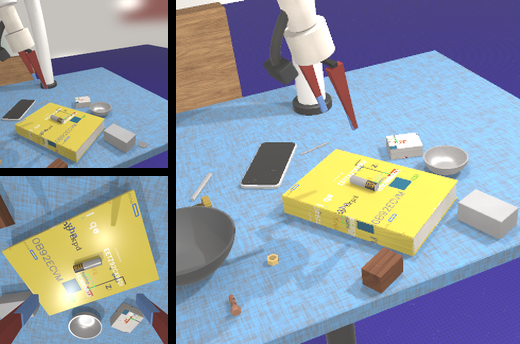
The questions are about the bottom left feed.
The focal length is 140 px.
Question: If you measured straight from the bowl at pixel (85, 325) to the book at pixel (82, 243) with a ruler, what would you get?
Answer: Around 23.5 cm

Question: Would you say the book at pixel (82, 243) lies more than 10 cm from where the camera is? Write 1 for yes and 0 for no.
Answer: 1

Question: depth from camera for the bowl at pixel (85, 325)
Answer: Around 35.9 cm

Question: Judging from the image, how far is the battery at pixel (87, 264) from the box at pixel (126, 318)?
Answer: Around 17.4 cm

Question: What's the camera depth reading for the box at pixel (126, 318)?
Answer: Around 31.4 cm

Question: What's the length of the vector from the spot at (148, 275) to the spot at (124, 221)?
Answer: Around 11.1 cm

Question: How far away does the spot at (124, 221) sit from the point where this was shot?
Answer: Around 21.6 cm

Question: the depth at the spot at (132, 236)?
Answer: Around 22.5 cm

